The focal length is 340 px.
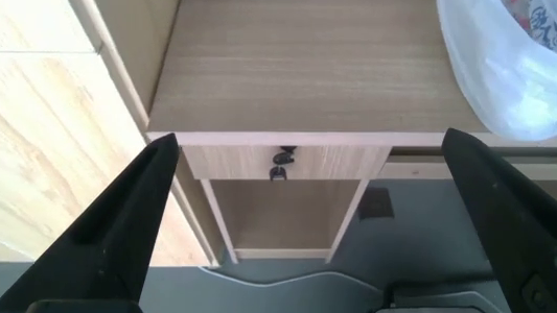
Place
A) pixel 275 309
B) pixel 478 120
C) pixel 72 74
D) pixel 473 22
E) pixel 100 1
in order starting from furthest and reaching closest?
pixel 275 309 > pixel 478 120 > pixel 473 22 > pixel 72 74 > pixel 100 1

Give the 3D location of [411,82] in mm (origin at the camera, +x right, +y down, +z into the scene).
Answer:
(180, -100, 475)

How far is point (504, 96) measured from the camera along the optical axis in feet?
1.26

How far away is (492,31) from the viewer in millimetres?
381

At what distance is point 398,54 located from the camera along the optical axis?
50.8cm

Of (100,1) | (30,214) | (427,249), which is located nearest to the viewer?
(100,1)

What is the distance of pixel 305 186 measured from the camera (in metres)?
1.05

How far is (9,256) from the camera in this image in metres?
0.91

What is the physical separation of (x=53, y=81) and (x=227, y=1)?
30.8 cm

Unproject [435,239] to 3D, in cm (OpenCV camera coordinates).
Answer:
(49.1, 26.2, 109.2)

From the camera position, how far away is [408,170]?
539 millimetres

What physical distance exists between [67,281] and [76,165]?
1.644 feet

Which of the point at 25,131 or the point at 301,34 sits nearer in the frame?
the point at 25,131

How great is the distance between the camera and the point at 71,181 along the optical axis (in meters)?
0.54

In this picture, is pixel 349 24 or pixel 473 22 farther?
pixel 349 24

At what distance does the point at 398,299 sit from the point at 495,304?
0.28 meters

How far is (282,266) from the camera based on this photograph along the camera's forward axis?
40.76 inches

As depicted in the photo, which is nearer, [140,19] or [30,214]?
[140,19]

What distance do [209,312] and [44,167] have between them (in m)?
0.63

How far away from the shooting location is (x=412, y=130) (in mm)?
428

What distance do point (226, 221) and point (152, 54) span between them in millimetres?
431

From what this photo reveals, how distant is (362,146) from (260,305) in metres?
0.68

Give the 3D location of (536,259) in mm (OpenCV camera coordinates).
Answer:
(60, 24, 81)
